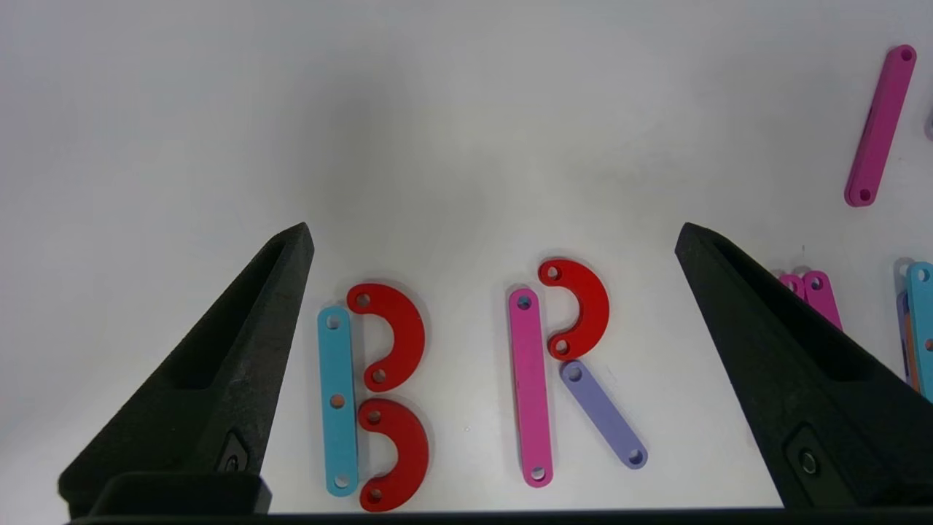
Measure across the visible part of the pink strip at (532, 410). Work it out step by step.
Actual span: about 13.2 cm
Edge pixels: (523, 288), (538, 487)
Apparent span = sqrt((538 - 523)^2 + (487 - 288)^2) = 200 px
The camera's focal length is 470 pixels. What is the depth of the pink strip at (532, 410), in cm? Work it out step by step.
Depth = focal length * actual span / apparent span = 470 * 13.2 / 200 = 31.0 cm
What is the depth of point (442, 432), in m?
0.313
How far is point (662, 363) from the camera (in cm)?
32.8
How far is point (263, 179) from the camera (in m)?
0.315
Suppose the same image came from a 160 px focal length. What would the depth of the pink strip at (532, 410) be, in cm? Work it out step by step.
Depth = focal length * actual span / apparent span = 160 * 13.2 / 200 = 10.6 cm
